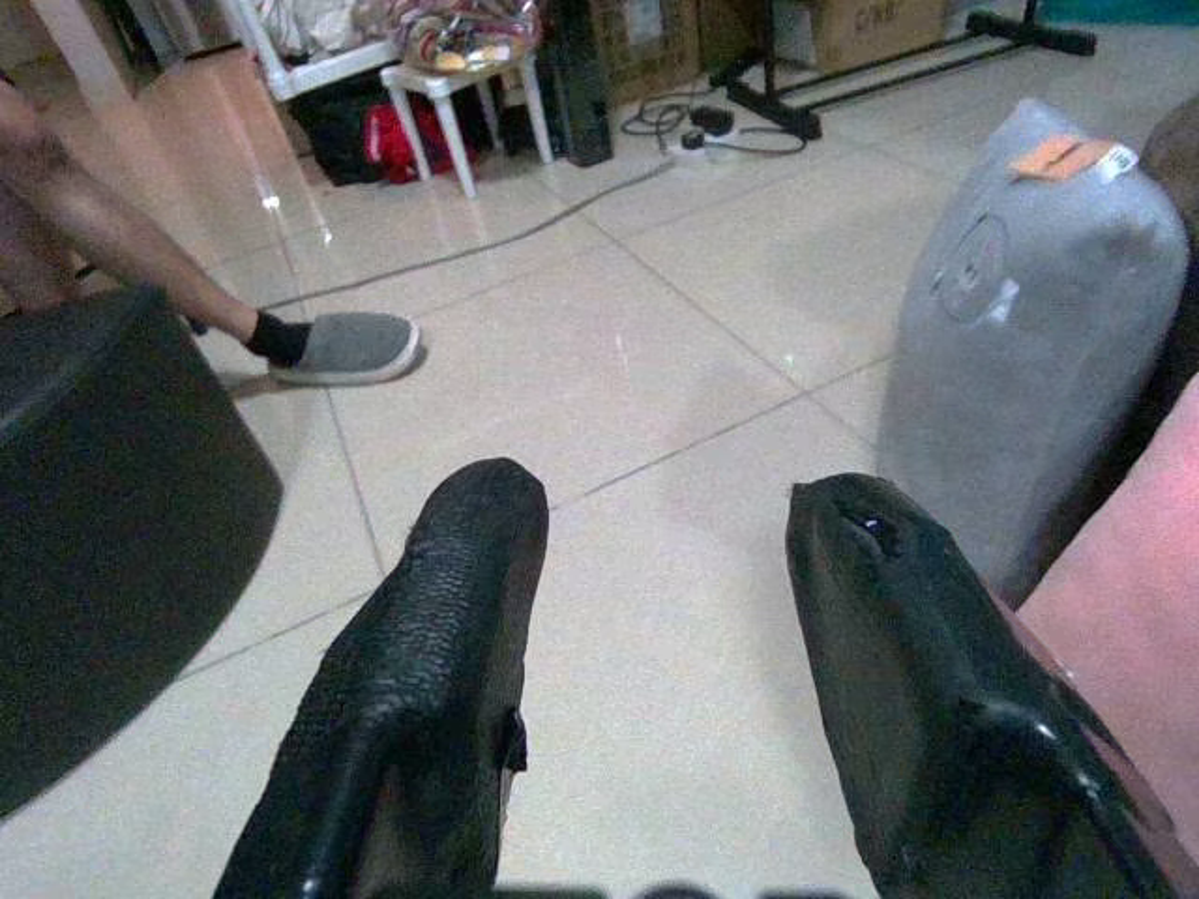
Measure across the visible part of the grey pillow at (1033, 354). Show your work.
Actual size: about 19.0 cm
Edge pixels: (909, 287), (1131, 407)
Size in the image = sqrt((1131 - 909)^2 + (407 - 287)^2) = 252 px
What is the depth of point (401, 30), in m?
1.480
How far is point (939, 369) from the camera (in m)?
0.576
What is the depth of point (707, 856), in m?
0.616
